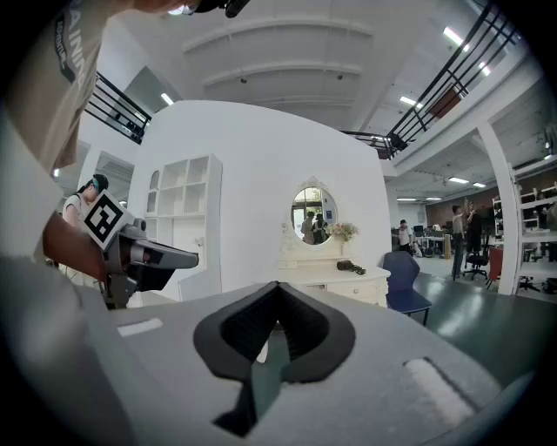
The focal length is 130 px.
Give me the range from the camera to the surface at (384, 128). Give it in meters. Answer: 3.531 meters
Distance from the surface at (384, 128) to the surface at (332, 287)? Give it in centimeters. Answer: 599.5 centimeters
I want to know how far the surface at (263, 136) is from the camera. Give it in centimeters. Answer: 138.7 centimeters
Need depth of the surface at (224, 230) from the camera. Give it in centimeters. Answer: 134.8 centimeters
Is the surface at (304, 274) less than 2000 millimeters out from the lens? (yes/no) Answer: yes
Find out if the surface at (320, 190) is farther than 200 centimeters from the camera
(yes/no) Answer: no
